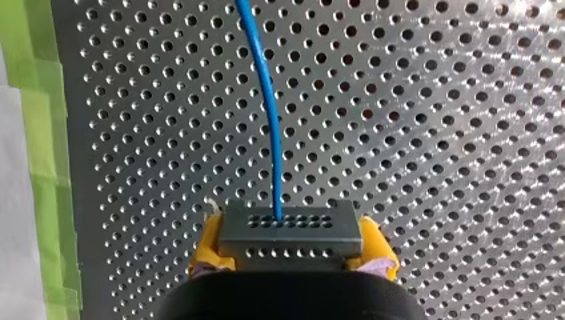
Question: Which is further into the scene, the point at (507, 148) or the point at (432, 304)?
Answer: the point at (432, 304)

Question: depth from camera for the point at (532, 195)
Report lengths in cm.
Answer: 32.1 cm

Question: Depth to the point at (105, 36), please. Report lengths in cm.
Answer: 31.8 cm

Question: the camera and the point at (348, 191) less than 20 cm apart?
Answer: no

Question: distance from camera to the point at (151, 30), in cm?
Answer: 31.2 cm

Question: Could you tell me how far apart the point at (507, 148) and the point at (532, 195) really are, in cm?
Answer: 4.6 cm

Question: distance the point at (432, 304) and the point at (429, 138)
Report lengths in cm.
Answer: 16.1 cm

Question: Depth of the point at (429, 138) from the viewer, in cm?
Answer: 31.5 cm

